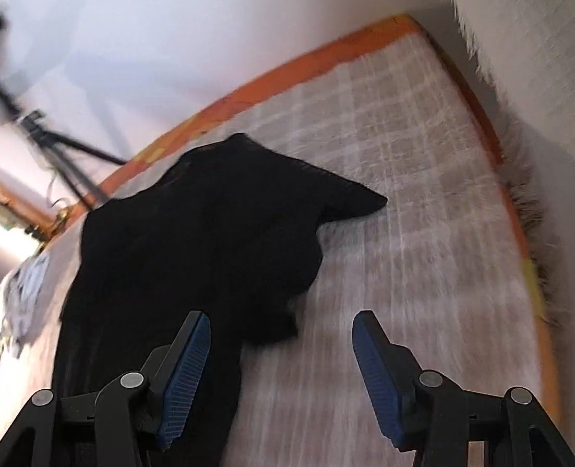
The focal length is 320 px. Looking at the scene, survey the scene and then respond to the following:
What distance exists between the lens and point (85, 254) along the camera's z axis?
1.126 ft

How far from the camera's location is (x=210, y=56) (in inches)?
13.64

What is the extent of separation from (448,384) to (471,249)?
0.076 m

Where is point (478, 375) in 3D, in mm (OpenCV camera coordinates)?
(73, 54, 98)

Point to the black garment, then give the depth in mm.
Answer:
(208,226), 235 mm

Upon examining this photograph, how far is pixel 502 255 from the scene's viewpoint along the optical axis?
113mm

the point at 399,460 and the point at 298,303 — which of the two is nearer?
the point at 399,460

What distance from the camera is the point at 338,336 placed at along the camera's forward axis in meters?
0.144

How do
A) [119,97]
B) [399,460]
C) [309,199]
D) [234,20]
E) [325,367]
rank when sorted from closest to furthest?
[399,460], [325,367], [309,199], [234,20], [119,97]

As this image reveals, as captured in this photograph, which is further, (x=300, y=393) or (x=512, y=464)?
(x=300, y=393)

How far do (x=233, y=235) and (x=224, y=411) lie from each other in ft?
0.373

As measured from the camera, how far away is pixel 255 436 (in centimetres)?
14.0

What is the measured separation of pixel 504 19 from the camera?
0.405 ft

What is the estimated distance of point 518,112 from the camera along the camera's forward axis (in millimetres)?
140

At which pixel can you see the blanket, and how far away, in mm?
[417,200], 152 mm

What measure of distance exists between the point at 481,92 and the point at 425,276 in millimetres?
131

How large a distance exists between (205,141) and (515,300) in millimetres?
314

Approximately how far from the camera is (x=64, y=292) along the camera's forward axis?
15.54 inches

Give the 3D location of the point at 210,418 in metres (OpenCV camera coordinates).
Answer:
(-0.043, 0.103, 0.155)
